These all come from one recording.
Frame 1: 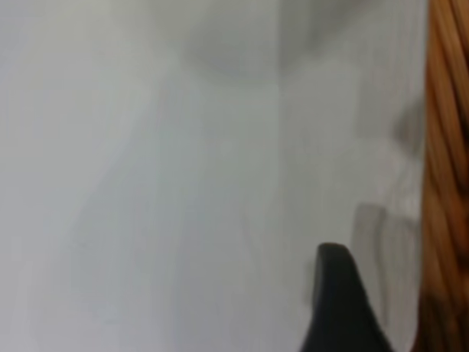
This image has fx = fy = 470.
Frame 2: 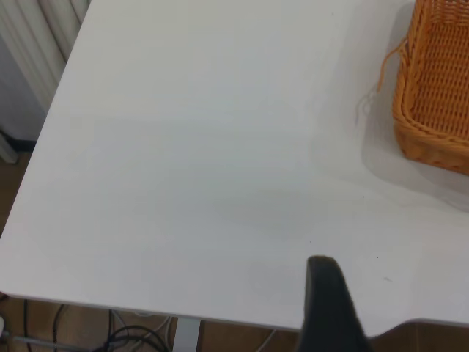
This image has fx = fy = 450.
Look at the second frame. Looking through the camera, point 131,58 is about 24.1 inches away.
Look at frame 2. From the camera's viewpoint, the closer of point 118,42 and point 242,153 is point 242,153.
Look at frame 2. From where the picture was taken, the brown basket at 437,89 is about 21.7 inches away.
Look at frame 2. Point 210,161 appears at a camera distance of 21.1 inches.
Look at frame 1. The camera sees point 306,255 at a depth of 8.5 inches.
